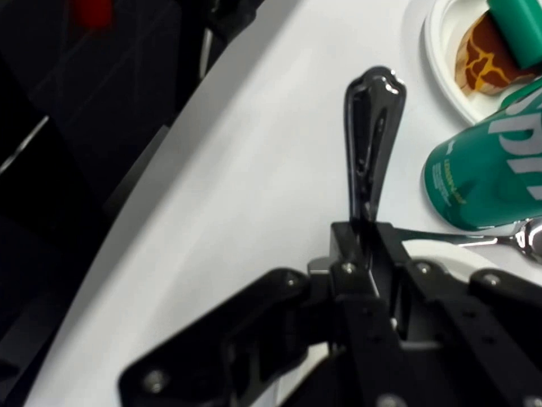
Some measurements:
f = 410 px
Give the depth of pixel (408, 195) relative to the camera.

282 millimetres.

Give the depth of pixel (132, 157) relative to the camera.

1041 millimetres.

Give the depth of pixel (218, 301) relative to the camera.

234 millimetres.

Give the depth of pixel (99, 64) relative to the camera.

1089 millimetres.

